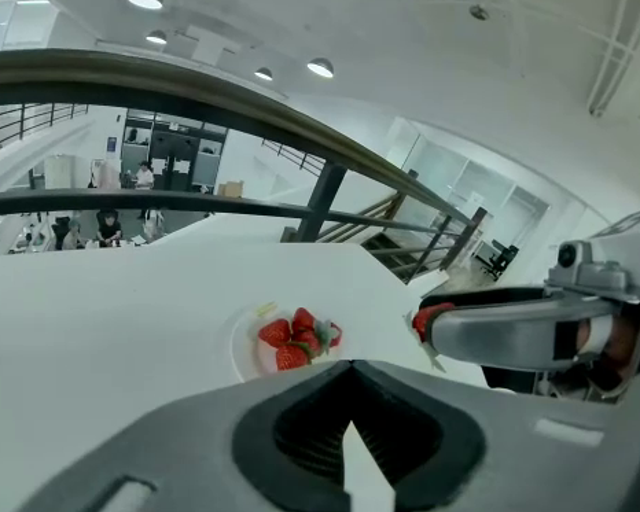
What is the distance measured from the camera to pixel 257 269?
0.34 meters

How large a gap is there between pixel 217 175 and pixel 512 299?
7891 mm

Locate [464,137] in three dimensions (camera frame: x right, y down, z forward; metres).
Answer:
(2.284, -1.971, 2.612)

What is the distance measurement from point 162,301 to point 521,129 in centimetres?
405.0

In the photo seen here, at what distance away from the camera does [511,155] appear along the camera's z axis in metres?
2.12

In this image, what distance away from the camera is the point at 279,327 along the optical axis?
0.723ft

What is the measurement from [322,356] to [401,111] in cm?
452.8

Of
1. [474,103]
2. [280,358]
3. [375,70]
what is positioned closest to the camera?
[280,358]

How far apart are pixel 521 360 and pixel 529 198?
6101 mm

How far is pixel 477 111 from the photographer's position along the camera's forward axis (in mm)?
2371

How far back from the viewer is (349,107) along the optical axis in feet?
14.75

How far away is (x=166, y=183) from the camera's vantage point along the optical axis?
582.3 centimetres

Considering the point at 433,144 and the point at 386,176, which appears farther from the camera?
the point at 433,144

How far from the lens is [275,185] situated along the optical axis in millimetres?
6274

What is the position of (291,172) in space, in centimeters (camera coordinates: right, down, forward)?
(-85.0, -242.3, 583.8)

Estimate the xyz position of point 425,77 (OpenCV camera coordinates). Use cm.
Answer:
(180.7, -335.6, 283.2)

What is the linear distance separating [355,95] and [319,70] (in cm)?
115.5

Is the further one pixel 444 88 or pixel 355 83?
pixel 355 83

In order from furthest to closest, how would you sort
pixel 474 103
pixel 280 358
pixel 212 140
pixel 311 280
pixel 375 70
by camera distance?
pixel 212 140
pixel 375 70
pixel 474 103
pixel 311 280
pixel 280 358

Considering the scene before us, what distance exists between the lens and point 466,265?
453.6cm

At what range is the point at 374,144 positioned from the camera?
14.048ft

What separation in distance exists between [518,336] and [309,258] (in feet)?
1.26
